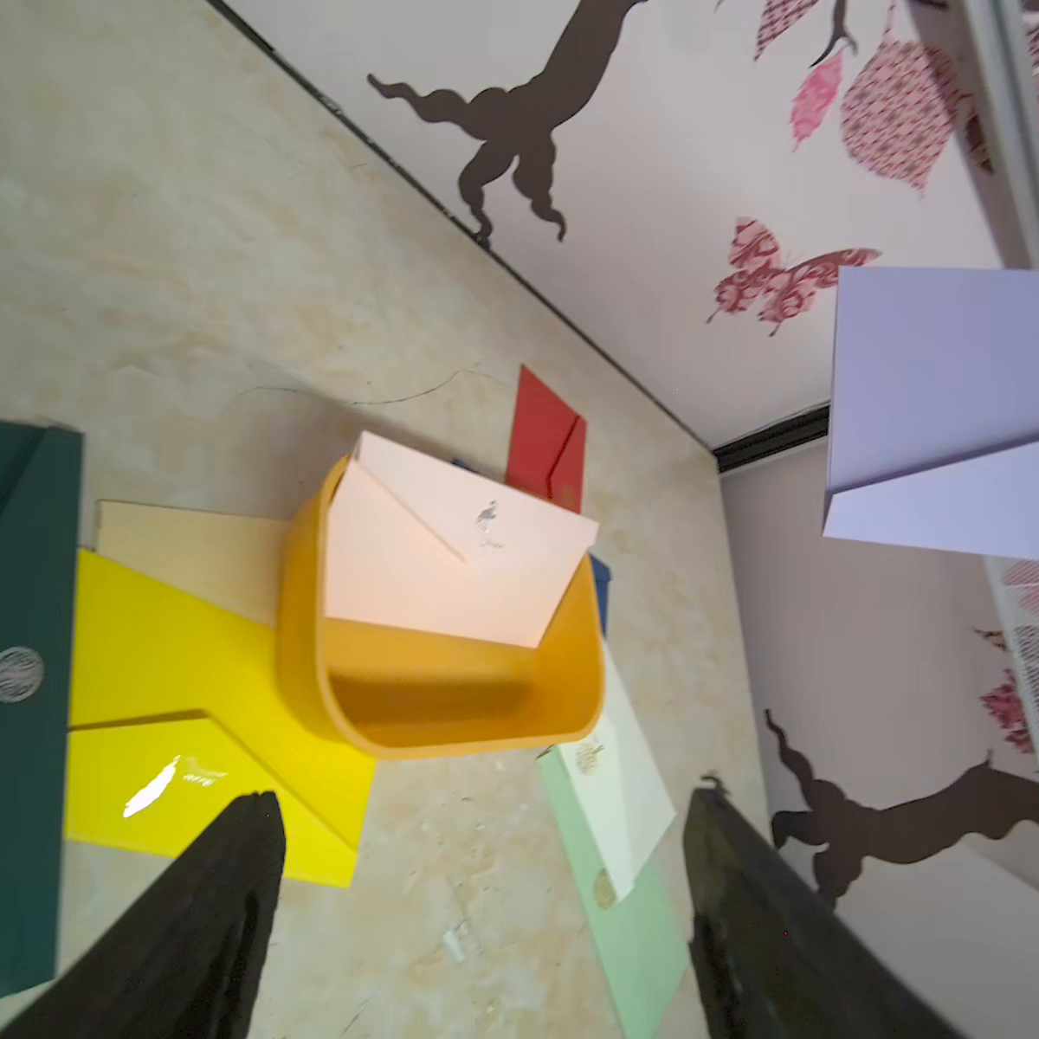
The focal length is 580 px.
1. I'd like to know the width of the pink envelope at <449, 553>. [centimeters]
Around 11 centimeters across.
